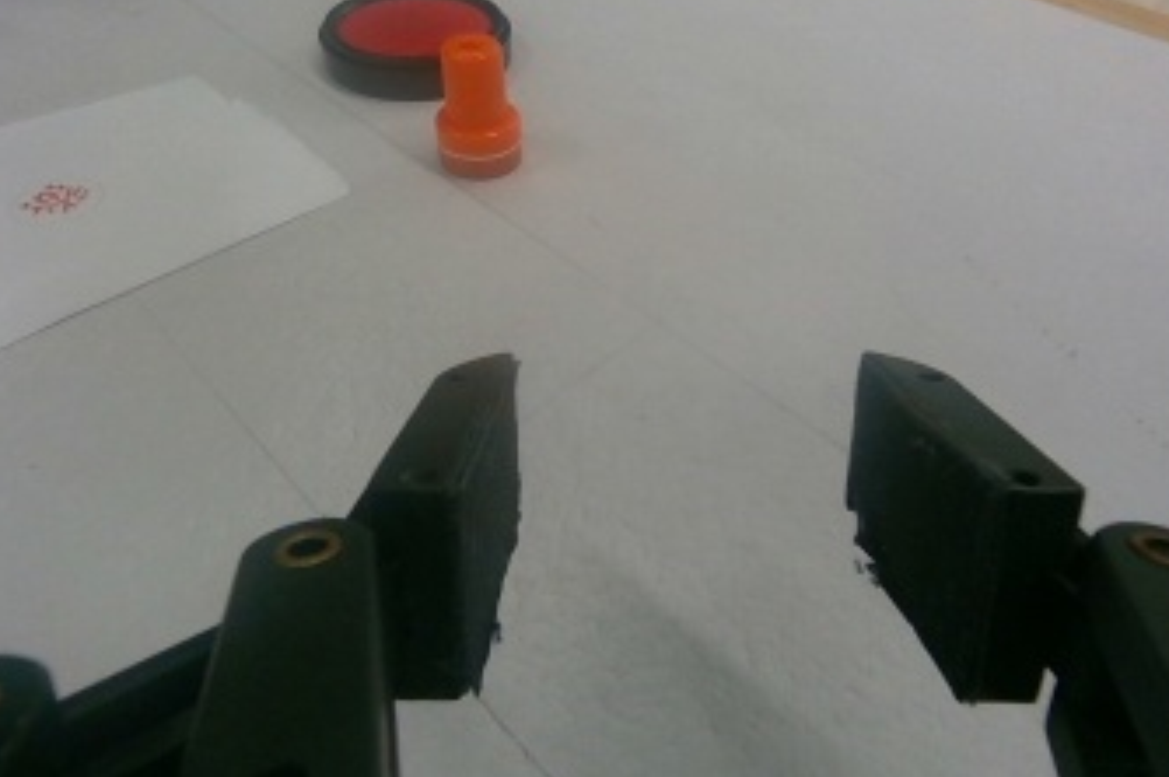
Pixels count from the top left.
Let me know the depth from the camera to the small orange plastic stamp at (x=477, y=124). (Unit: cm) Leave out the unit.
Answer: 22.4
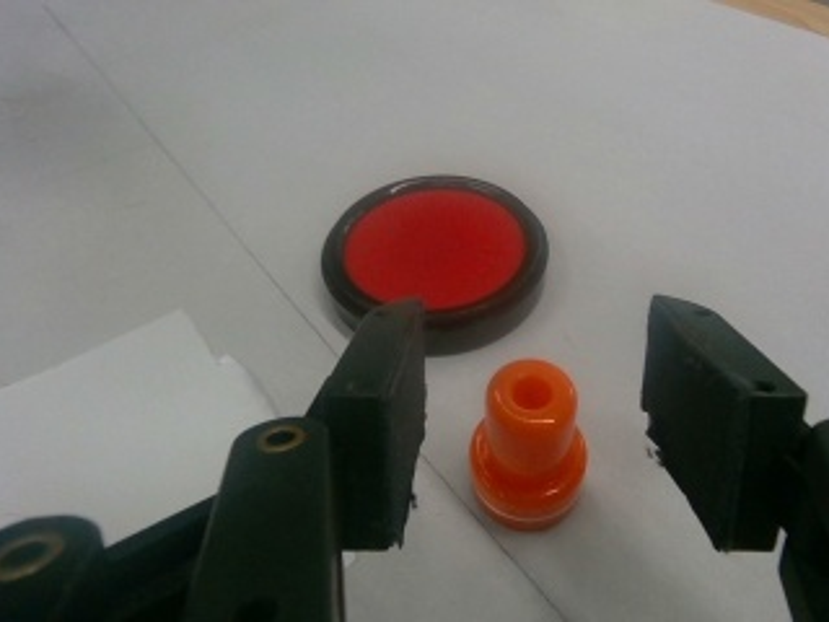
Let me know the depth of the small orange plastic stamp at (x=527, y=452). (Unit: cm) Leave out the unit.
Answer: 11.1
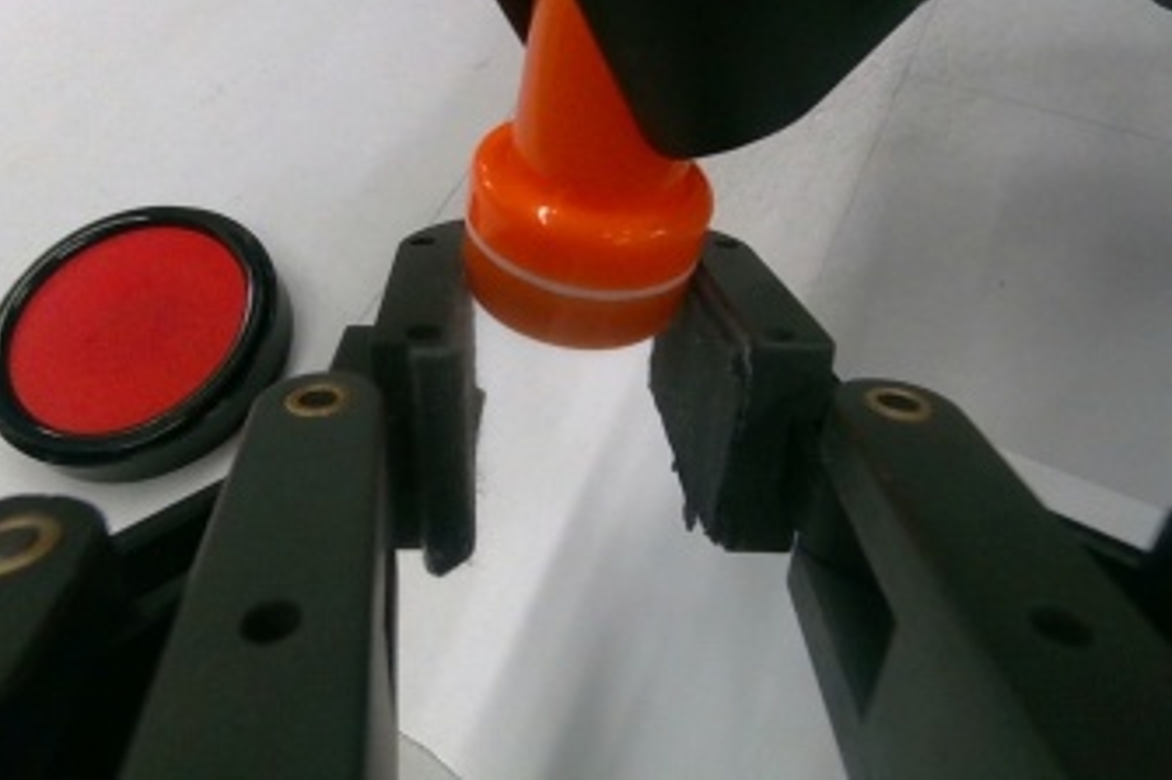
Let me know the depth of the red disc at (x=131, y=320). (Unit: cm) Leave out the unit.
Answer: 17.1
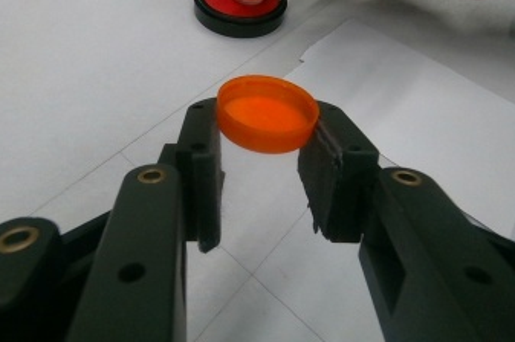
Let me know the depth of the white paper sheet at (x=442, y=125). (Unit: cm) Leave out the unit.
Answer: 20.2
